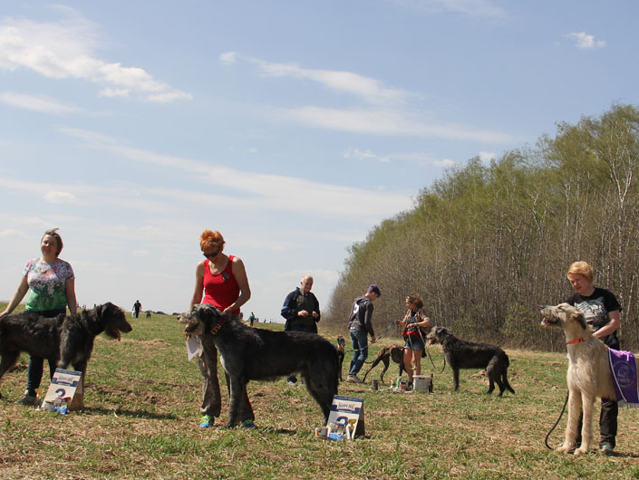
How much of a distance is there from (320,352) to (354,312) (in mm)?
5927

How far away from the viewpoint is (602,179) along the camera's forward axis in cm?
3027

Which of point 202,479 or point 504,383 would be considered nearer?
point 202,479

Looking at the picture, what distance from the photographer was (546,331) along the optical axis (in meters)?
30.0

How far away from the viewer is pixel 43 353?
26.4 ft

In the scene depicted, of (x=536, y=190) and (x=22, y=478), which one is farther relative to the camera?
(x=536, y=190)

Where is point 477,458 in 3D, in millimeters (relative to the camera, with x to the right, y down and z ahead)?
(1395, 1933, 6032)

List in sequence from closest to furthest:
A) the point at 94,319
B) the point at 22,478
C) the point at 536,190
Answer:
the point at 22,478 < the point at 94,319 < the point at 536,190

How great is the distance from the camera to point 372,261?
53.7 m

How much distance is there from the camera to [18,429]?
20.4 ft

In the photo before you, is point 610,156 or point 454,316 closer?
point 610,156

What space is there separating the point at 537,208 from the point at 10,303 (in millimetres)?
29456

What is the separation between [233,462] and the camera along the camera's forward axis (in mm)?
5363

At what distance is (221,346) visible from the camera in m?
6.85

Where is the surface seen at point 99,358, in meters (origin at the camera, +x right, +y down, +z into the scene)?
(-4.63, 2.49, 14.60)

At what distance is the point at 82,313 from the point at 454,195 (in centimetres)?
3711

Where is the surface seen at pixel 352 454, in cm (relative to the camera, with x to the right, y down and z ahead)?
(28, 182, 583)

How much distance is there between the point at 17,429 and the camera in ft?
20.4

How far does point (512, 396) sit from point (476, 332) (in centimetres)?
2356

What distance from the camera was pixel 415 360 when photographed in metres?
12.6

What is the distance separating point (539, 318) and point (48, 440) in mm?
26716

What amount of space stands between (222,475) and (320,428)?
5.96 feet

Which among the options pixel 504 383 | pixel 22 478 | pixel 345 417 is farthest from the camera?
pixel 504 383
